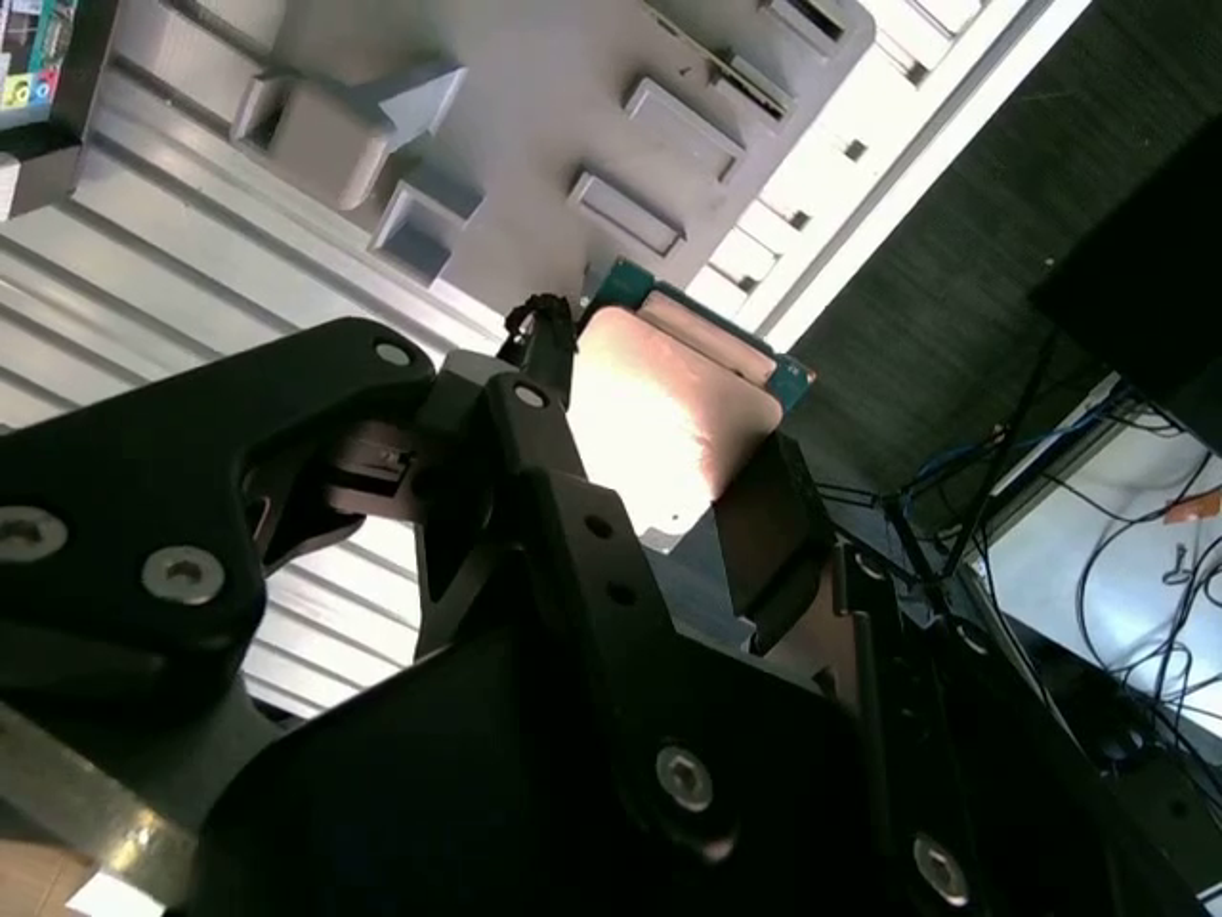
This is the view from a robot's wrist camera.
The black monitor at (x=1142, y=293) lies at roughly 1.049 metres from the camera.
